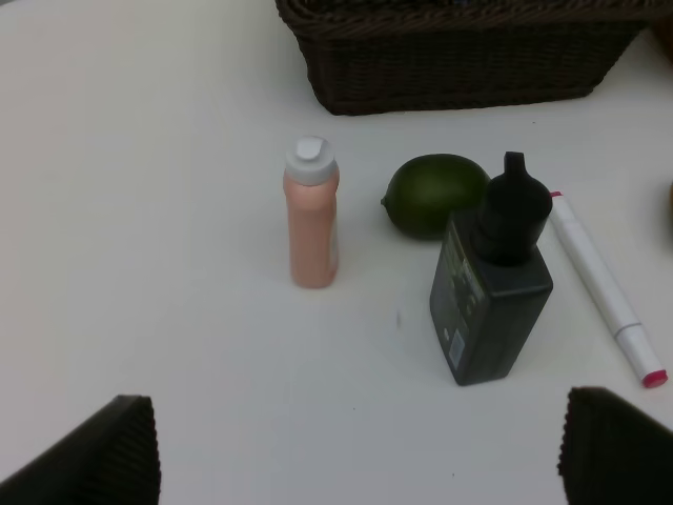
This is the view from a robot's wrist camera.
- To have a horizontal scan of the image reach the pump bottle at (491, 285) before the pink bottle at (313, 226), should it begin at the left or right edge?
- right
- If the pump bottle at (491, 285) swapped spots with whatever lies at the centre of the frame, would the pump bottle at (491, 285) head left or right?
- left
